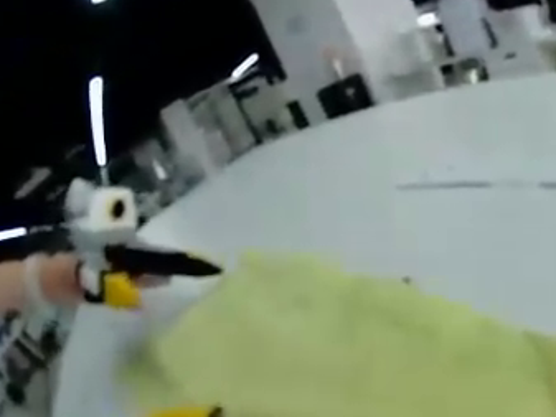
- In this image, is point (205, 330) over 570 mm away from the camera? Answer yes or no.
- No.
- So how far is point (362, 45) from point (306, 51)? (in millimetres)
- The estimated distance from point (306, 51) to point (362, 45) is 594 mm.
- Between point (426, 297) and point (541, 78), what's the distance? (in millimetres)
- The segment joining point (426, 297) and point (541, 78) has a length of 771 mm.
